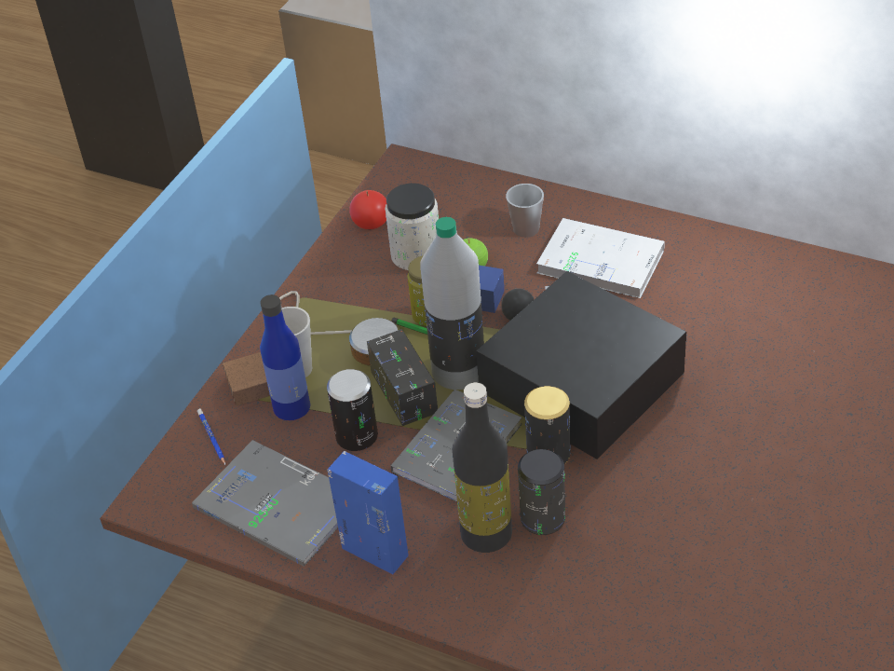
- the point at (705, 18) distance to camera (m): 2.41
- distance from camera to the can at (542, 491) (m): 2.14
- the bottle at (452, 307) compared to the point at (160, 64), nearer: bottle at (452, 307)
- shallower of the point at (56, 60) and the point at (375, 331): point at (375, 331)
- the point at (676, 237) distance from viewpoint (m): 2.66
- Euclidean distance the can at (542, 491) to the bottle at (452, 307) (m): 0.33
- depth at the point at (491, 545) (m): 2.19
